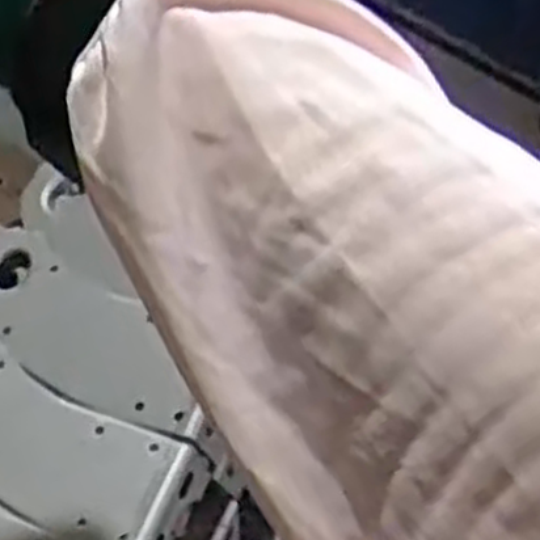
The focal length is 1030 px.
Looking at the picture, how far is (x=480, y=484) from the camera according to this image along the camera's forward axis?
197 mm

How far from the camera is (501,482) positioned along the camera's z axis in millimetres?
194

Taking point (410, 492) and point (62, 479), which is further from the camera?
point (62, 479)

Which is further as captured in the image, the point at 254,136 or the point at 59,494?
the point at 59,494

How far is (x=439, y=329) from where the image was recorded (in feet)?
0.651

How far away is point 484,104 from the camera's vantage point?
1086mm

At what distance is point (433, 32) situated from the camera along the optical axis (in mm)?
1079

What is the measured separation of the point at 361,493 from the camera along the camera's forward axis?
0.217m

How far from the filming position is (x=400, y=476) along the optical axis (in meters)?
0.207

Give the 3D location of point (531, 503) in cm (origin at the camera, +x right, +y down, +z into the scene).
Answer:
(4.8, 4.3, 19.3)

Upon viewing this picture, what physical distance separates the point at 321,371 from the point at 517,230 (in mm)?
47

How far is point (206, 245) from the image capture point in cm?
22.9

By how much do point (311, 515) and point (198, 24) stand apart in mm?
109

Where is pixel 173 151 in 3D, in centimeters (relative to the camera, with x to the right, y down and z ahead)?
(-2.1, -2.6, 22.9)

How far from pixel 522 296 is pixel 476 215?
0.019m

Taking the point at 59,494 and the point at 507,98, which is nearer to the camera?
the point at 59,494

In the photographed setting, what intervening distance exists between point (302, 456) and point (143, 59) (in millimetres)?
92

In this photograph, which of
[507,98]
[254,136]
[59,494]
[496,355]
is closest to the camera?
[496,355]

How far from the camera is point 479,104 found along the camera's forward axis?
109.4cm

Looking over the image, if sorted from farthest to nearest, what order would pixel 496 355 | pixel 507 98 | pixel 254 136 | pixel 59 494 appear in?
pixel 507 98 → pixel 59 494 → pixel 254 136 → pixel 496 355

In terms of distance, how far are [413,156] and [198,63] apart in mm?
51

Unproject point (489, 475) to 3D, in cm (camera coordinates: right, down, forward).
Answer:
(4.1, 3.8, 19.5)

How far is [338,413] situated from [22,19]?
117 mm
